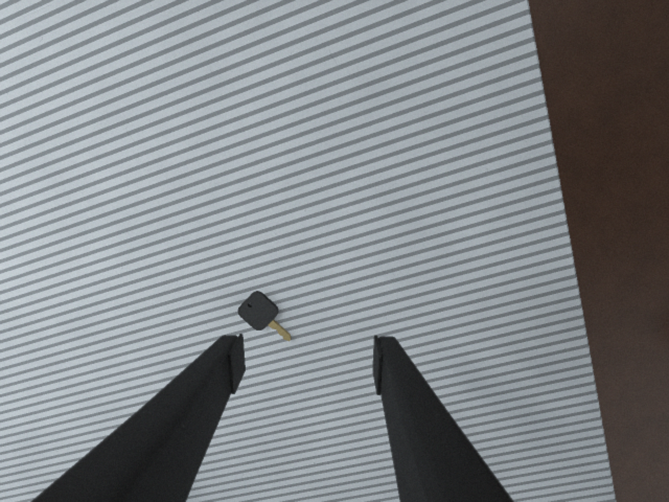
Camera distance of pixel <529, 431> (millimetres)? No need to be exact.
approx. 257 mm
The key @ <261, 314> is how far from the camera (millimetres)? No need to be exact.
approx. 250 mm
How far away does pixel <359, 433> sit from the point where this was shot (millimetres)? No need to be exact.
approx. 270 mm
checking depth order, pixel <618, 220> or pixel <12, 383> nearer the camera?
pixel <12, 383>
